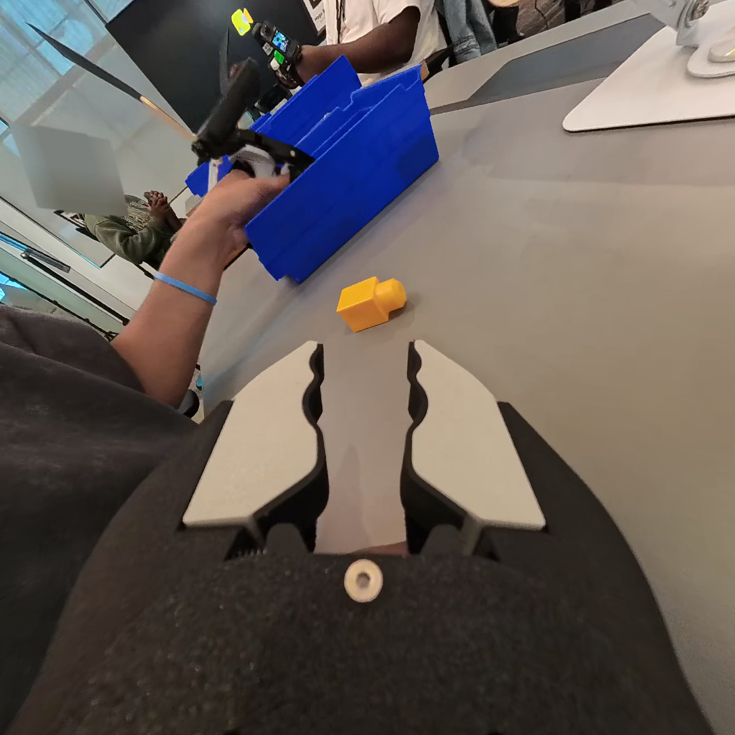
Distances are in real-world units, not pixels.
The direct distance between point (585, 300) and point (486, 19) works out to 139.3 centimetres.
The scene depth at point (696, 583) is 11.0 centimetres.
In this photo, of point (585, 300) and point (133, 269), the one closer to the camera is point (585, 300).
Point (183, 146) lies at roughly 383.5 centimetres from the camera.
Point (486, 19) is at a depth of 101.2 centimetres.
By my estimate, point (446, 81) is 63.5 centimetres from the camera.
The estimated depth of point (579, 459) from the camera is 14.9 centimetres.
